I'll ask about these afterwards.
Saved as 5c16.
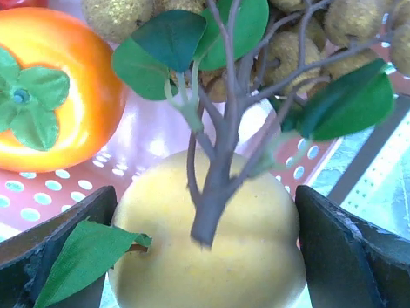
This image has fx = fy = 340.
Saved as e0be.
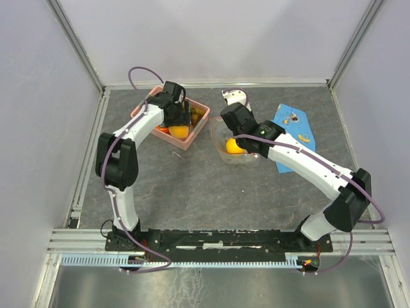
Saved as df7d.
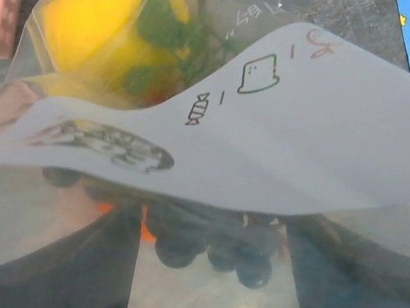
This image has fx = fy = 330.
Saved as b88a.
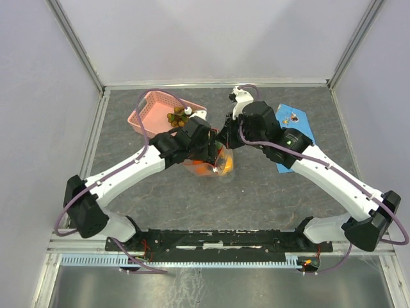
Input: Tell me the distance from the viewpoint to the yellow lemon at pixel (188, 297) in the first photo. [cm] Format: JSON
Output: {"answer_cm": 9.9}
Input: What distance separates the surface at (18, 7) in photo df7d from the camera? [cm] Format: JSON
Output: {"answer_cm": 26.0}
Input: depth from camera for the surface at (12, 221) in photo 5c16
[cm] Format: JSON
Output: {"answer_cm": 15.2}
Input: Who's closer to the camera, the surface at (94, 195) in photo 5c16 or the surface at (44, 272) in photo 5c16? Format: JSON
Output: {"answer": "surface at (44, 272) in photo 5c16"}
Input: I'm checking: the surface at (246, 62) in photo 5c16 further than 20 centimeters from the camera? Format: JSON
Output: {"answer": false}
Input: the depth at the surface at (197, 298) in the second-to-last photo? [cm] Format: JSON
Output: {"answer_cm": 34.0}
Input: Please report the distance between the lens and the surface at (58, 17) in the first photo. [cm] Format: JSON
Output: {"answer_cm": 15.5}
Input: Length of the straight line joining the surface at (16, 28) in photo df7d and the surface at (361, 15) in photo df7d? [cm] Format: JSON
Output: {"answer_cm": 32.0}
